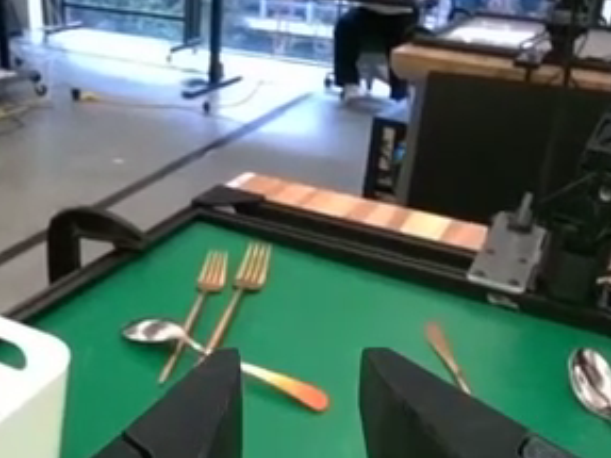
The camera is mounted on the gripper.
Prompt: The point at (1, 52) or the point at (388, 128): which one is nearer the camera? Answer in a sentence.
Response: Looking at the point at (1, 52) and the point at (388, 128), what sits nearer the lens is the point at (388, 128).

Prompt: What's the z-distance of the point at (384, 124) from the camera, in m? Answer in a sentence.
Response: The camera is separated from the point at (384, 124) by 2.8m.

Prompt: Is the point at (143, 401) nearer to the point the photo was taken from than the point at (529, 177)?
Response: yes

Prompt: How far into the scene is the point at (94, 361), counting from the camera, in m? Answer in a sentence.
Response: The distance from the camera to the point at (94, 361) comes out to 0.5m.

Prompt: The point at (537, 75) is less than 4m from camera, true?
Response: yes

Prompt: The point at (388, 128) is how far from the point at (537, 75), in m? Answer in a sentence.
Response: The distance from the point at (537, 75) to the point at (388, 128) is 1.0m.

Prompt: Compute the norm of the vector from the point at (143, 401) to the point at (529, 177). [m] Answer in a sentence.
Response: The distance separating the point at (143, 401) and the point at (529, 177) is roughly 1.6m.

